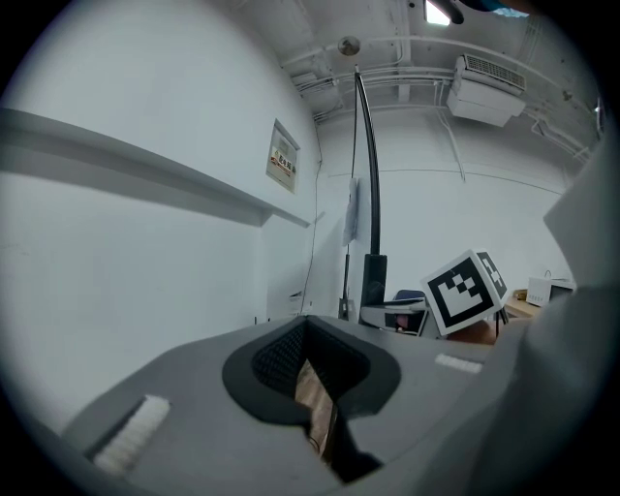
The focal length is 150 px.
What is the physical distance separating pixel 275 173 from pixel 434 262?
1772 mm

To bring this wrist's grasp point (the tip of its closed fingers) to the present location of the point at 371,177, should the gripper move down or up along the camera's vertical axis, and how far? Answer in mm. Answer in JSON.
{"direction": "up", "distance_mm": 205}

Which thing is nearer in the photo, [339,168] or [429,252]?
[429,252]

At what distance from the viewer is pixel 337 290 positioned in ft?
5.379

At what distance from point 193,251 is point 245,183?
1.603 feet

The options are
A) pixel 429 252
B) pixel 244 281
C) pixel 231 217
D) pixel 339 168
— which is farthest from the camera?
pixel 339 168

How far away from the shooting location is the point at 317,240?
5.816 feet

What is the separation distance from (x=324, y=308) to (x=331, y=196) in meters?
1.383

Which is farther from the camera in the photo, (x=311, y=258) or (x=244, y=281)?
(x=311, y=258)

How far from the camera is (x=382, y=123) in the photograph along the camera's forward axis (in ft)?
4.884

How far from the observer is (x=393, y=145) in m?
1.447

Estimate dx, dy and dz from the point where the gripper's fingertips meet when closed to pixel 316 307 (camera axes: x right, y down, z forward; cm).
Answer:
(8.4, 70.0, 161.6)

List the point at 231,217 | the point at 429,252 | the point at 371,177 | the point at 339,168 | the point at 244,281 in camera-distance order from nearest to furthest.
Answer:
the point at 371,177, the point at 231,217, the point at 244,281, the point at 429,252, the point at 339,168

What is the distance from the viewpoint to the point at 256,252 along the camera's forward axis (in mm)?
1167

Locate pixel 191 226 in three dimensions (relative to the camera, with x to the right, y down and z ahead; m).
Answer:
(-0.624, -0.110, 0.651)

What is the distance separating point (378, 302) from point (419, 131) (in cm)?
229.3

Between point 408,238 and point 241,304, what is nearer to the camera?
point 241,304

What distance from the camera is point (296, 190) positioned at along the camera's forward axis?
1394 millimetres

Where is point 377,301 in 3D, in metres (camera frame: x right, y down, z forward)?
(0.125, 0.101, 0.244)

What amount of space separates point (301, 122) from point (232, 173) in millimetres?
1305

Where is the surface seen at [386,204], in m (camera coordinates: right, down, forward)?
(0.861, -0.469, 1.489)

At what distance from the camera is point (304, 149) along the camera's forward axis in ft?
4.901

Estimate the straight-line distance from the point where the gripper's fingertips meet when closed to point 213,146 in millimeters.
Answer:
847

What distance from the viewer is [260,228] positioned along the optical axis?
3.908 ft

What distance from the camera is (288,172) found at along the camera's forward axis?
1.282m

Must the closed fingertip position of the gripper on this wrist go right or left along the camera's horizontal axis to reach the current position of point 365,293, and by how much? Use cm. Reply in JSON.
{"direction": "right", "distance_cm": 9.7}

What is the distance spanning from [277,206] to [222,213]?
42.3 centimetres
